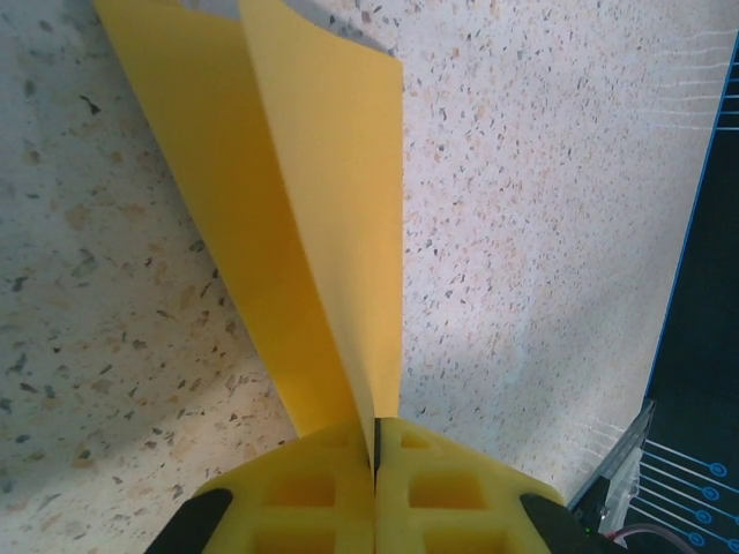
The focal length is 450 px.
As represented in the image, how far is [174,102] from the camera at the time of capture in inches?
3.28

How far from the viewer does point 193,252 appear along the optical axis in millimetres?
95

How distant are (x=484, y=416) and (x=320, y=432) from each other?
0.530 feet

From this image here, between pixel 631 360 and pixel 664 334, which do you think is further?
pixel 664 334

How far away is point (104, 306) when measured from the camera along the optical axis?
8.5cm

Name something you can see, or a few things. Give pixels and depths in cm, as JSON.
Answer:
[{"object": "table", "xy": [554, 208], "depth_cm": 22.7}, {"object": "paper sheet", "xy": [306, 219], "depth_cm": 10.7}]

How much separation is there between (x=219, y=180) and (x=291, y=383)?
2.19 inches

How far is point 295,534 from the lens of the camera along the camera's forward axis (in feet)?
0.189

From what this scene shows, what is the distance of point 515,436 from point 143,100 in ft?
0.834

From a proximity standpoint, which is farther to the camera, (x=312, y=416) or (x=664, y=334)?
(x=664, y=334)

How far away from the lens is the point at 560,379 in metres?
0.299

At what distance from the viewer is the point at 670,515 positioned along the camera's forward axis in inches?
24.40

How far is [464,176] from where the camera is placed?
0.531 feet

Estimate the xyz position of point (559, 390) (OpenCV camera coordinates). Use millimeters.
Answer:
(129, 77, 303)

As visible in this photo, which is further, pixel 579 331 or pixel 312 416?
pixel 579 331

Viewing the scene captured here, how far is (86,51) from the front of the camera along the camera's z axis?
0.242ft

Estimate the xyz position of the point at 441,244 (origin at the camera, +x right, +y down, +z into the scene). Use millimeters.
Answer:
(26, -12, 161)
